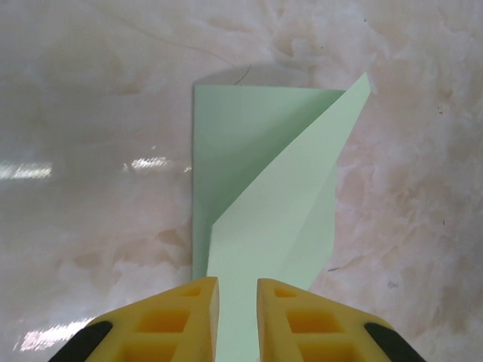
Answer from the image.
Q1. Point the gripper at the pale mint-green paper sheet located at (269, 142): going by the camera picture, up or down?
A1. up

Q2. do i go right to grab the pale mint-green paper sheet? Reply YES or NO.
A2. YES.

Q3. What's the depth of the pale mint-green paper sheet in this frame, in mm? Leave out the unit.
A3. 160

